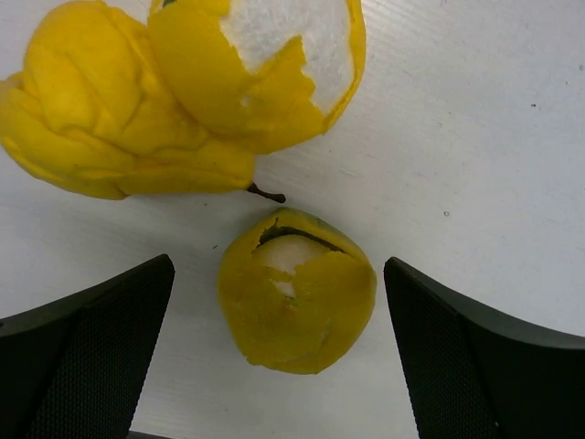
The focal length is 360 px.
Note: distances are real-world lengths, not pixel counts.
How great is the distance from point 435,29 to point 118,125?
133mm

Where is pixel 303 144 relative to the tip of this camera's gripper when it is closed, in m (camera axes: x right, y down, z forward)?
(0.011, -0.054, 0.016)

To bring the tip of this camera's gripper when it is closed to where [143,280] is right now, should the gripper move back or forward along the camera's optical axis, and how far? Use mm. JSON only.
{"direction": "back", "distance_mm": 27}

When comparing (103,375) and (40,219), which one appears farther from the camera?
(40,219)

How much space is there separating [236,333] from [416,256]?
10.7 centimetres

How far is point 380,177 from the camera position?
6.92 inches

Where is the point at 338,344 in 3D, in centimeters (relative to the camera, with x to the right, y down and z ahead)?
(1.9, 5.0, 15.0)

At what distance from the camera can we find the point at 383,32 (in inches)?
5.89

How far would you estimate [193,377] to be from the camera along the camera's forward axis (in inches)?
8.49

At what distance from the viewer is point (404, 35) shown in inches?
5.94

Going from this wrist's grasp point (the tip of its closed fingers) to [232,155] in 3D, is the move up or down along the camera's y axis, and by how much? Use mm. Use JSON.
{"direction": "up", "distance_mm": 44}

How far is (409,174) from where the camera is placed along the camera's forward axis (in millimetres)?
176

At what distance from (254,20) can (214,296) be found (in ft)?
0.47

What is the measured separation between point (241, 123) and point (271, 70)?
19mm

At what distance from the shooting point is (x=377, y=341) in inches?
8.59

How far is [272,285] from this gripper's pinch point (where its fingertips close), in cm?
1.8

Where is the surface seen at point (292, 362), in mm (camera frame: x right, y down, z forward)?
(0, 60, 157)

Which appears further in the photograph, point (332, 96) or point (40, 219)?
point (40, 219)

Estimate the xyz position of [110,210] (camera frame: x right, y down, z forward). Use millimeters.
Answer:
(-87, -7, 169)

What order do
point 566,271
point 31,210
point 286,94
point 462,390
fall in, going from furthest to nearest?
point 566,271
point 31,210
point 286,94
point 462,390

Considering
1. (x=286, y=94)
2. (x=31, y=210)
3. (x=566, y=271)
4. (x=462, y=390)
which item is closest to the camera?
(x=462, y=390)

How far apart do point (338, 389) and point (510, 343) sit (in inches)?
7.37

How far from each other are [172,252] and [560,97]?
0.666 ft

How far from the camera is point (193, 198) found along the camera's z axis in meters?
0.17

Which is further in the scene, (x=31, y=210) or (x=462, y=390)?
(x=31, y=210)

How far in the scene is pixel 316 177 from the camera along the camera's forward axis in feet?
0.57

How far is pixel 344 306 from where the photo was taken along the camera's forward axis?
0.470 ft
